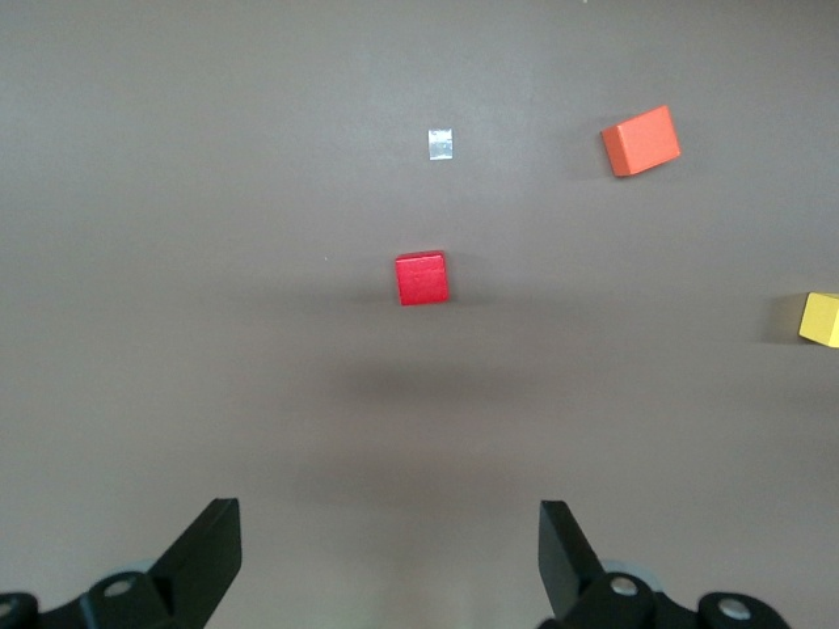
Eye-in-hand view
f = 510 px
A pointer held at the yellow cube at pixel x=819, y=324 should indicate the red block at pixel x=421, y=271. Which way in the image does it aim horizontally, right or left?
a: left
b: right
a
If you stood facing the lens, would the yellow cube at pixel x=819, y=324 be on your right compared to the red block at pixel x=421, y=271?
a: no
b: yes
a
